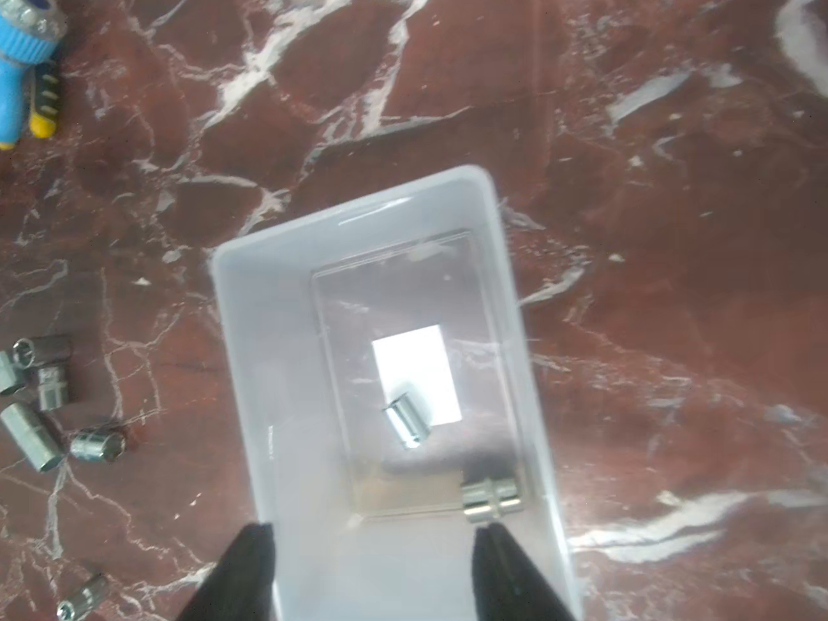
**Question:** Suppose the short cylindrical chrome-steel socket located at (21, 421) gets bumped leftward in the photo. Does that move it toward the centre?
**Answer:** no

**Question:** Between saying the short cylindrical chrome-steel socket is on the photo's right and saying it is on the photo's left, which is accurate, the second or the first?
**Answer:** the second

**Question:** Starting at the middle of the photo, does the path to the yellow-black tool handle head towards or away from the right border?
**Answer:** away from

